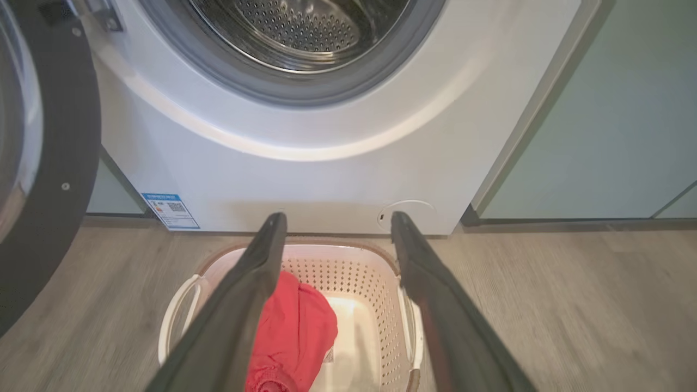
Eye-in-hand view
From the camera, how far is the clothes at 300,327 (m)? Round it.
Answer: 0.39 m
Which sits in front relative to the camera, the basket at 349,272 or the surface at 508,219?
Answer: the basket at 349,272
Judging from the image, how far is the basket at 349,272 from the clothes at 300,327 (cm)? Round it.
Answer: 11 cm
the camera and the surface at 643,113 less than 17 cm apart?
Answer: no
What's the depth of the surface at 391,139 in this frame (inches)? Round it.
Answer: 15 in
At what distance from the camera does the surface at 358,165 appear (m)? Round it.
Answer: 0.41 m
